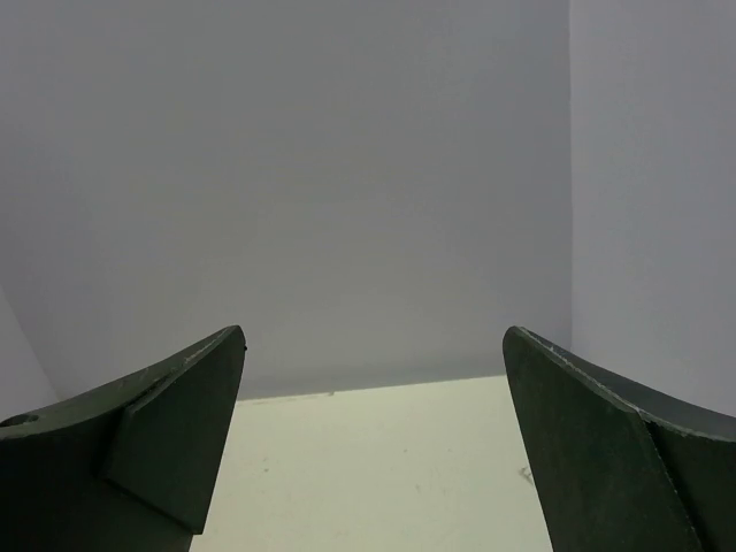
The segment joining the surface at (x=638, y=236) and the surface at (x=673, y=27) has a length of 23.8 cm.
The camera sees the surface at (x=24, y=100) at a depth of 79.6 cm.
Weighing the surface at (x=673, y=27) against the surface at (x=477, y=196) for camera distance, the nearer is the surface at (x=673, y=27).
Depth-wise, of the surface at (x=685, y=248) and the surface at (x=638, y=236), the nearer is the surface at (x=685, y=248).
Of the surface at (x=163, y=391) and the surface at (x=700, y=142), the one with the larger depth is the surface at (x=700, y=142).
